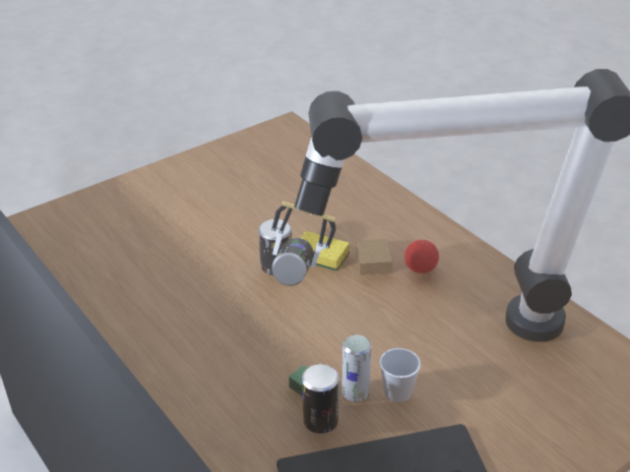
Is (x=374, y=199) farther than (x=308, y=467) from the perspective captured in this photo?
Yes

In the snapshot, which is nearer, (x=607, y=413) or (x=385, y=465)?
(x=385, y=465)

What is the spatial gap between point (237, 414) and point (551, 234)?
27.19 inches

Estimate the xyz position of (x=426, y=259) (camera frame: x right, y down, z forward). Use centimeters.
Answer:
(24.6, 5.1, 198.7)

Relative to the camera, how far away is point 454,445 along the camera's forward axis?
1.63 metres

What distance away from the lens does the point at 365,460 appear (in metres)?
1.60

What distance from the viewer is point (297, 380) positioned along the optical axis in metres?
1.73

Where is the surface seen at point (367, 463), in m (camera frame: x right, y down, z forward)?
(0.093, 0.404, 1.596)

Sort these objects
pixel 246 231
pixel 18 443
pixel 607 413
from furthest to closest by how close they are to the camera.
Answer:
pixel 18 443
pixel 246 231
pixel 607 413

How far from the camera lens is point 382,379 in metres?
1.72

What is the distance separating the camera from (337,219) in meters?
2.20

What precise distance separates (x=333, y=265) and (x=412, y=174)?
5.094 feet

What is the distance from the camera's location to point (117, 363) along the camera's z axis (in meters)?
1.41

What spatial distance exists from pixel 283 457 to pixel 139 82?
2.88m

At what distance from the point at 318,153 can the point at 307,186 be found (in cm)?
7.1

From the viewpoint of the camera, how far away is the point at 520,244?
316.0 centimetres

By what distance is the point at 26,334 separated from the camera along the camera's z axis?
6.263 ft
